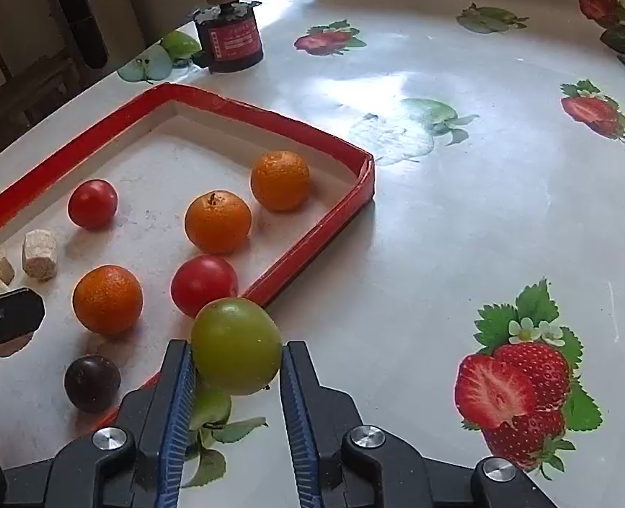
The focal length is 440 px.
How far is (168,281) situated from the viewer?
9.14 inches

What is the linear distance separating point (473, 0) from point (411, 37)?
157 mm

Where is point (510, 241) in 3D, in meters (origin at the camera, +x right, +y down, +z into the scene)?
(0.111, -0.006, 0.231)

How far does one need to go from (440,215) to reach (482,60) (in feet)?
0.70

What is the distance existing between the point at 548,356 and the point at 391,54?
0.31m

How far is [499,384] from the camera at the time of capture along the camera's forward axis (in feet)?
0.60

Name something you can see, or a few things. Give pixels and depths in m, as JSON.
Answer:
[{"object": "dark plum", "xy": [93, 382], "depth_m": 0.173}, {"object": "green fruit", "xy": [235, 346], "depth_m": 0.112}]

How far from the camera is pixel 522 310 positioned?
8.01 inches

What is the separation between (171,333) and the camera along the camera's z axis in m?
0.21

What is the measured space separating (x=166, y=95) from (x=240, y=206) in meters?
0.17

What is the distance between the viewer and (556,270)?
21.5 centimetres

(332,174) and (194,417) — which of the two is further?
(332,174)

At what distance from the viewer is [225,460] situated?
0.17m

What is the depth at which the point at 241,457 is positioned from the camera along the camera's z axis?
0.562 ft

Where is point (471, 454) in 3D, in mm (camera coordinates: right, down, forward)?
(69, 82, 163)

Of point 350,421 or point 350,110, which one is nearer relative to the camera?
point 350,421

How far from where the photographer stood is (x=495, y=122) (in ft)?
0.99

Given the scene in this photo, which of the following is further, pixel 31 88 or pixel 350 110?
pixel 31 88
